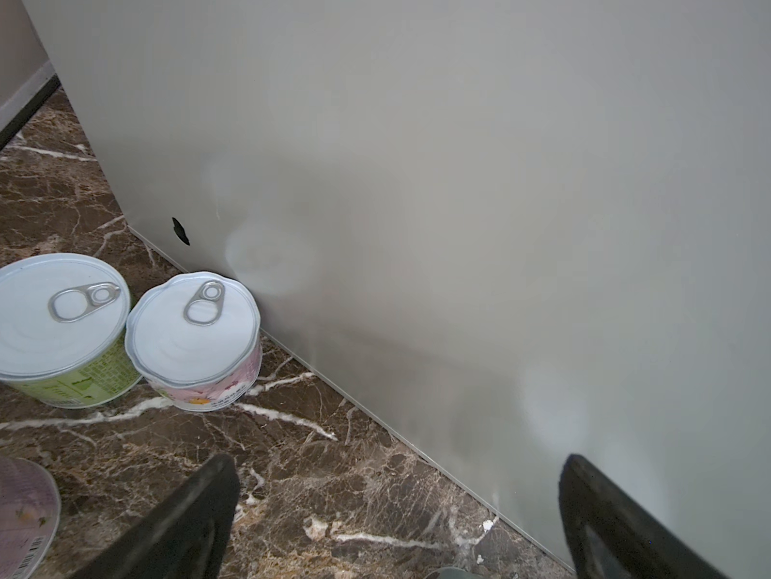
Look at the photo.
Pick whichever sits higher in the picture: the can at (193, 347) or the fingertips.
The can at (193, 347) is higher in the picture.
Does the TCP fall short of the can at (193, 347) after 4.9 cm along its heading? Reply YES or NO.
YES
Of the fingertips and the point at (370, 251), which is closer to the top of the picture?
The point at (370, 251) is nearer the top of the picture than the fingertips.
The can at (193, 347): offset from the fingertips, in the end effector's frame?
Move 12.5 cm left, 3.4 cm down and 10.7 cm forward.
